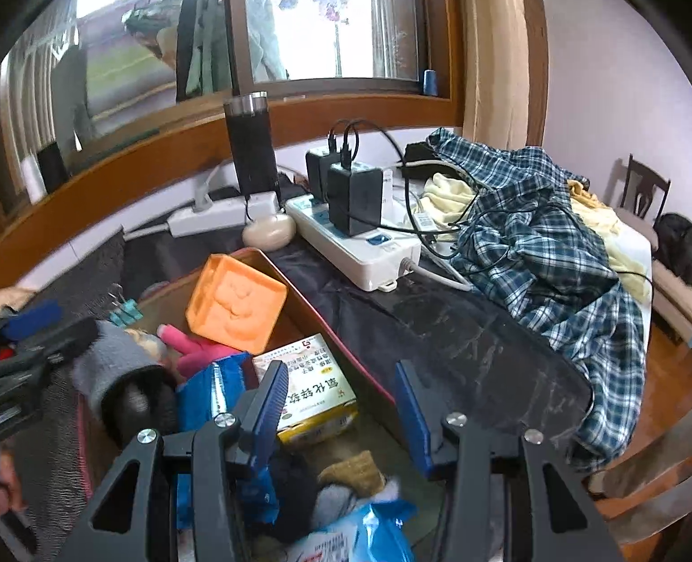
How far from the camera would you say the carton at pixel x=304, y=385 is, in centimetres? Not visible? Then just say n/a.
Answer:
13.6
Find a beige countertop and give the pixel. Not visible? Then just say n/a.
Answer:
n/a
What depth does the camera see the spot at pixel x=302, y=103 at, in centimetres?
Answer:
55.6
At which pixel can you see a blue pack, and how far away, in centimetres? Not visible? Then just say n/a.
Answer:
x=214, y=392, 11.6 centimeters
